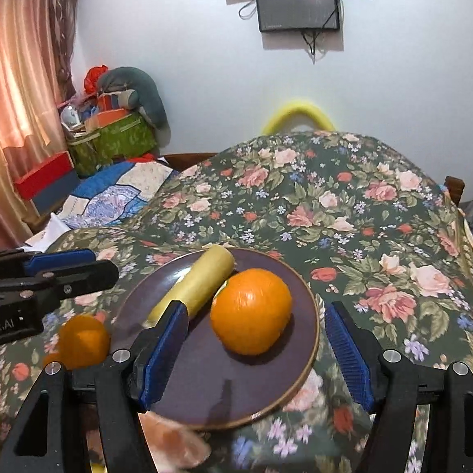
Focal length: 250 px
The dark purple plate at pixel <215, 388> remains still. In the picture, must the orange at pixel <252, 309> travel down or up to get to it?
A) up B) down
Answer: B) down
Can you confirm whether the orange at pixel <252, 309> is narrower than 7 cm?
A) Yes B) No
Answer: A) Yes
